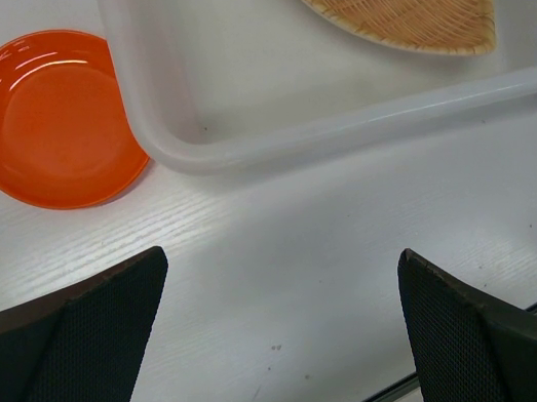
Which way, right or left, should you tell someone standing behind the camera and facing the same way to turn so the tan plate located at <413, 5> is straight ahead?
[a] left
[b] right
b
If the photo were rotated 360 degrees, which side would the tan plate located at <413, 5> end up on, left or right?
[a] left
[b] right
b
